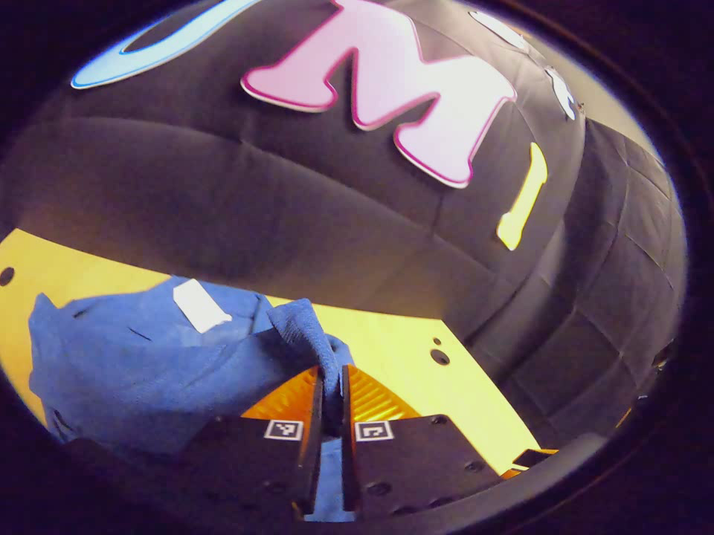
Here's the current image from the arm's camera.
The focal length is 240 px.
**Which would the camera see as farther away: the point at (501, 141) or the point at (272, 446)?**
The more distant is the point at (501, 141).

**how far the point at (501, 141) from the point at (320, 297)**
443 millimetres

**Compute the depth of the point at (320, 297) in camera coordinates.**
The depth is 397 millimetres.

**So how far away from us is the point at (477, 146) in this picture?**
284 millimetres from the camera.

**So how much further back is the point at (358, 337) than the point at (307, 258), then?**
56 millimetres more distance.

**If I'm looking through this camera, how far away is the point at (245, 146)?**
That's 209 millimetres.

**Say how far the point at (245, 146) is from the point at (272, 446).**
286 millimetres

